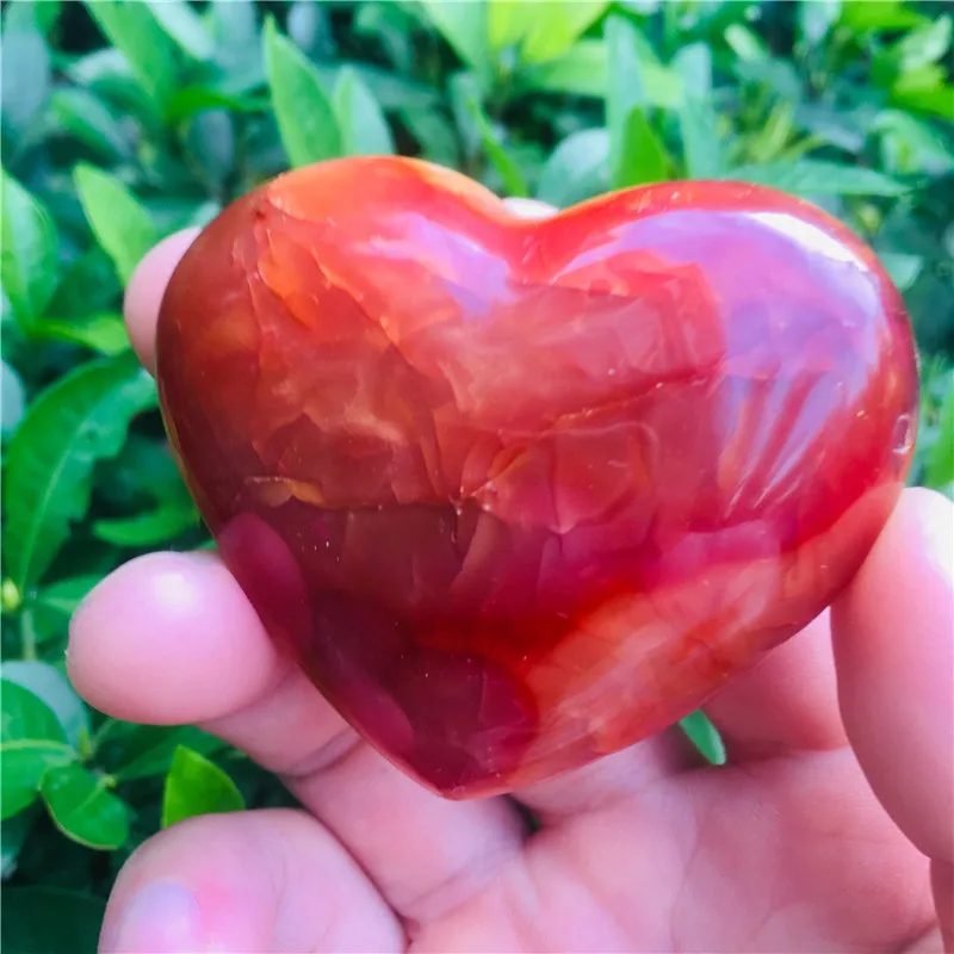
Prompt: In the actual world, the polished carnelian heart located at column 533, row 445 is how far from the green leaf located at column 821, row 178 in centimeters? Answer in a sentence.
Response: A straight line from the polished carnelian heart located at column 533, row 445 to the green leaf located at column 821, row 178 would be 9.3 cm long.

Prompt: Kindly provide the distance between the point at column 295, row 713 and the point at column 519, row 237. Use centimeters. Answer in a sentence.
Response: distance from the point at column 295, row 713 to the point at column 519, row 237 is roughly 6.8 cm

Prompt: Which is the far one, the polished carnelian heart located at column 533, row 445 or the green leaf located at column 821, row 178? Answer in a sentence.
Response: Between the polished carnelian heart located at column 533, row 445 and the green leaf located at column 821, row 178, the more distant from the lens is the green leaf.

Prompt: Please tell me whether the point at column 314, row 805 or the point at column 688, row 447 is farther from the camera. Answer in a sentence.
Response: Of the point at column 314, row 805 and the point at column 688, row 447, the camera is farther from the point at column 314, row 805.

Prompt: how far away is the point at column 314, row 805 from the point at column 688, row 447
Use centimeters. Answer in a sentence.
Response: The segment joining the point at column 688, row 447 and the point at column 314, row 805 has a length of 7.6 cm.

